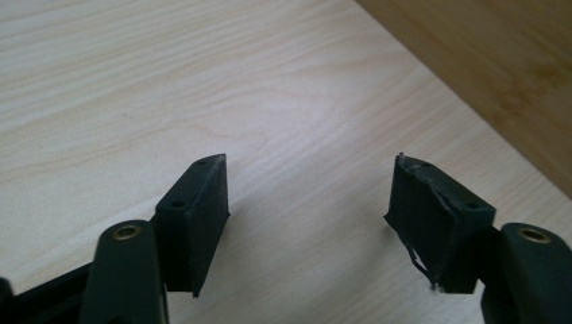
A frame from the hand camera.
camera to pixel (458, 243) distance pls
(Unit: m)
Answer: Roughly 0.066 m from the viewpoint.
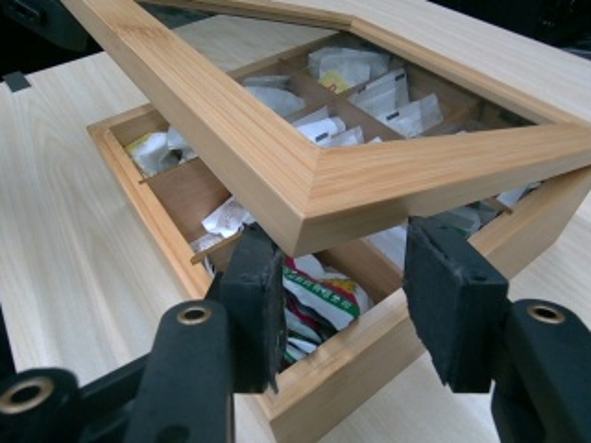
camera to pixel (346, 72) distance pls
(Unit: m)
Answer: Roughly 0.303 m from the viewpoint.
